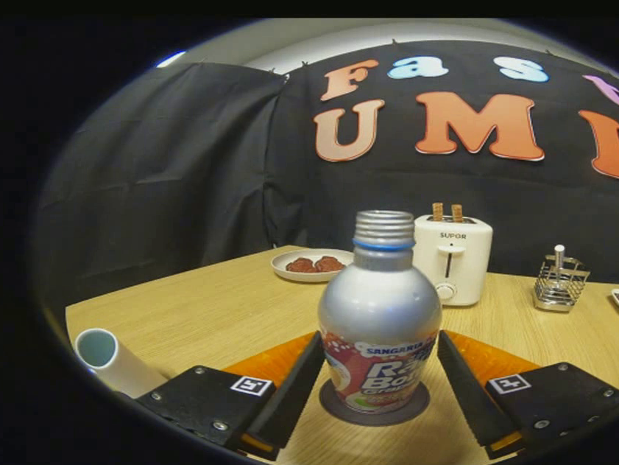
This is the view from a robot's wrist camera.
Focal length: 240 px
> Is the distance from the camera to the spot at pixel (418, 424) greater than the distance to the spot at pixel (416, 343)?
yes
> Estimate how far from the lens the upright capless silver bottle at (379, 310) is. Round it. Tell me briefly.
10 centimeters from the camera.
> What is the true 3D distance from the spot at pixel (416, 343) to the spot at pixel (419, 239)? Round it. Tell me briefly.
About 27 centimeters.
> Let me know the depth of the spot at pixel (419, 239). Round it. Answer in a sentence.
The depth is 34 centimeters.
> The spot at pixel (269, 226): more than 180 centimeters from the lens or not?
no
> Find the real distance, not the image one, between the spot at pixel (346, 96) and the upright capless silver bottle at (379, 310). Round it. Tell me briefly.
Estimated: 90 centimeters.
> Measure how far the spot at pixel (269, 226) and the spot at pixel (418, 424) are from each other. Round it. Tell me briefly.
Somewhere around 89 centimeters.
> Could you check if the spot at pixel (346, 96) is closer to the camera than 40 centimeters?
no
